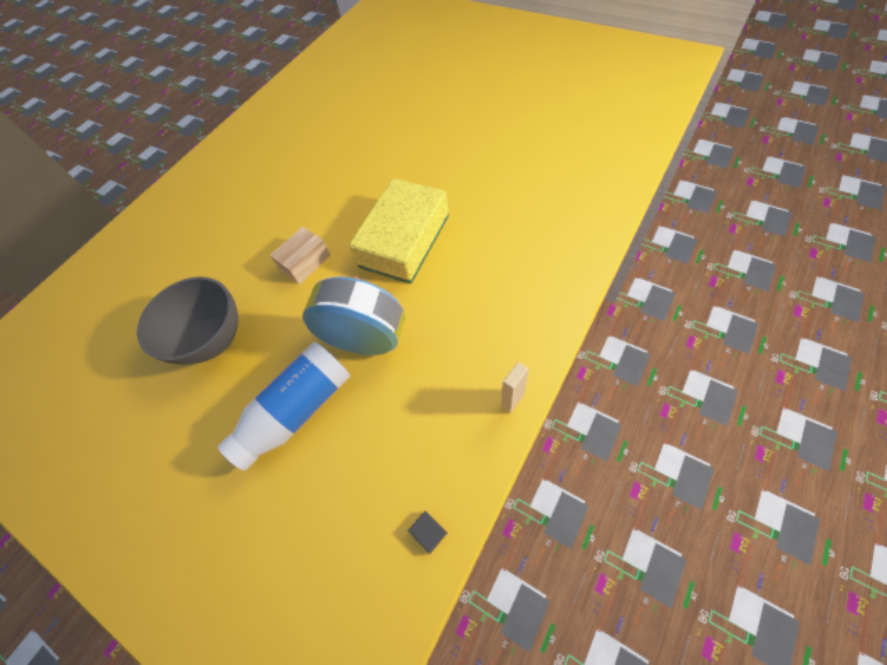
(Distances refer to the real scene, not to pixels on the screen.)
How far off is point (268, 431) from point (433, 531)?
6.0 inches
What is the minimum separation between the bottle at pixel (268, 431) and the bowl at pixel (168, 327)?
2.5 inches
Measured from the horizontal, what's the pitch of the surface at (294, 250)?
0 deg
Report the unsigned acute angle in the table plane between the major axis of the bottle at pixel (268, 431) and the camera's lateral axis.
49 deg
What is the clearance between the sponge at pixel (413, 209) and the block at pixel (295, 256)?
1.5 inches
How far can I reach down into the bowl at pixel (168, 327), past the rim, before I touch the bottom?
1.6 inches
